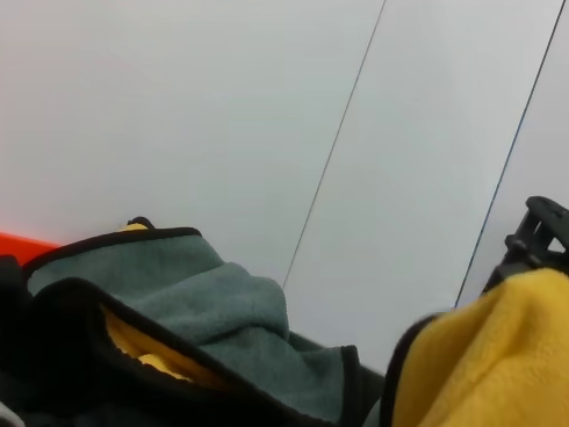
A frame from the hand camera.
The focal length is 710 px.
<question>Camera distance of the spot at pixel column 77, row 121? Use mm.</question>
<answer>468 mm.</answer>
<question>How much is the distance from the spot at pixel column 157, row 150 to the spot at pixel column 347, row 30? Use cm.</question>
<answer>22.6 cm.</answer>
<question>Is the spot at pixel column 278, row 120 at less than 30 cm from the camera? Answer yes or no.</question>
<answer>No.</answer>
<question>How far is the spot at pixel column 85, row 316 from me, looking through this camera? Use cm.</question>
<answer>39.3 cm.</answer>
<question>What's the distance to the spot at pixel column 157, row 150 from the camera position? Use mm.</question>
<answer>522 mm.</answer>
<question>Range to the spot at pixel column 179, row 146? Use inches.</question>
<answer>21.1 in.</answer>
